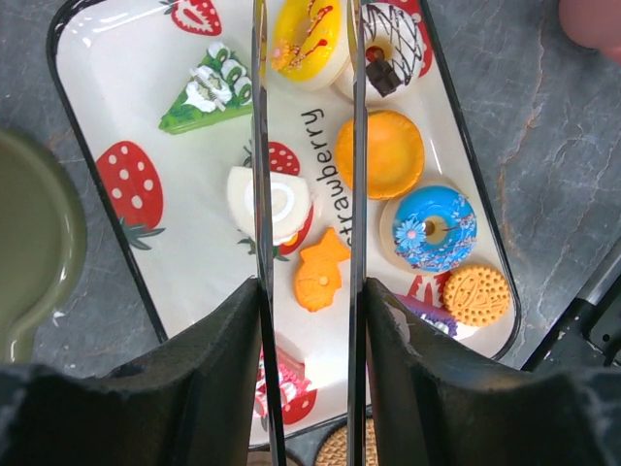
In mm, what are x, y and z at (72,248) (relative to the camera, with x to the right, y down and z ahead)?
(-174, 11, 307)

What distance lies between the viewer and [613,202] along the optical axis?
12.93 inches

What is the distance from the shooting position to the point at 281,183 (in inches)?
11.14

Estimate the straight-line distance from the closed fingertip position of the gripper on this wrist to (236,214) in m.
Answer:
0.15

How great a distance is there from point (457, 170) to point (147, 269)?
0.801ft

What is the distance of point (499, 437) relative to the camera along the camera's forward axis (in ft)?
0.15

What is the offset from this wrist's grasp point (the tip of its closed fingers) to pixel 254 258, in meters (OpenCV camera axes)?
(-0.043, 0.001, 0.172)

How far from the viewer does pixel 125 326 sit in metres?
0.33

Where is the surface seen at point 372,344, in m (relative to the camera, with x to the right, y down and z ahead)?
(0.017, 0.031, 0.117)

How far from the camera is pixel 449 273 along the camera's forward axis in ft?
1.07

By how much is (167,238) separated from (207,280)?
4.3cm

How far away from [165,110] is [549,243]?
31.4 centimetres

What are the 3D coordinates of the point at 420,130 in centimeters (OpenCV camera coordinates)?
(8.3, -7.7, 31.4)

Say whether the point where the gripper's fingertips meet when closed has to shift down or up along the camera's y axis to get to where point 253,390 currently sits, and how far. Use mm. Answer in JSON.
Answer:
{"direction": "down", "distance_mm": 26}

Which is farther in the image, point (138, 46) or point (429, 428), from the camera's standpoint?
point (138, 46)

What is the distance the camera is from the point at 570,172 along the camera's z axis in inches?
12.81

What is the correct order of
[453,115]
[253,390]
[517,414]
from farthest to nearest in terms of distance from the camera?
[453,115] → [253,390] → [517,414]

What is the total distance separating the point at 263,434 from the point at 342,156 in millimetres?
220

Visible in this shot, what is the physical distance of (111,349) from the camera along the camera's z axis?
0.33 meters

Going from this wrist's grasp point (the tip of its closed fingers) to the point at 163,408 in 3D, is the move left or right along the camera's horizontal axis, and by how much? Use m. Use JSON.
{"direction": "left", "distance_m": 0.018}

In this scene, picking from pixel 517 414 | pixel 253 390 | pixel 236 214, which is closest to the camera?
pixel 517 414

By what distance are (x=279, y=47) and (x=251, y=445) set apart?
11.50 inches

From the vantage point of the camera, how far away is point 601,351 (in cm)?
33.7

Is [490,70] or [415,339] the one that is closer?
[415,339]

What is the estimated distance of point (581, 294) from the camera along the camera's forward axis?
33.5 centimetres

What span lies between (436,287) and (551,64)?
194 mm

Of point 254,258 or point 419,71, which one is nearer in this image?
point 419,71
